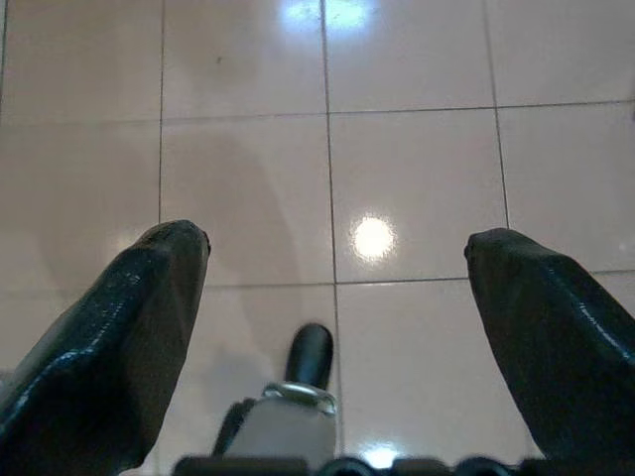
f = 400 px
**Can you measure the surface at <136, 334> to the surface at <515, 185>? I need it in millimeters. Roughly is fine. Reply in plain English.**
Roughly 713 millimetres in a straight line.

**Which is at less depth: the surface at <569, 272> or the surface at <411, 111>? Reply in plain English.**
the surface at <569, 272>

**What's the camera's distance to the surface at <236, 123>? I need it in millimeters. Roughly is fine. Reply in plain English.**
Looks like 705 millimetres.

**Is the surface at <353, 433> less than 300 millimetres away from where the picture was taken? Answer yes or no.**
no

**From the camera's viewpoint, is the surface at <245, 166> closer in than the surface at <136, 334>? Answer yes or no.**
no

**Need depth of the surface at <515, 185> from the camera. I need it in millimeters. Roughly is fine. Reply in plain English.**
Maybe 674 millimetres.

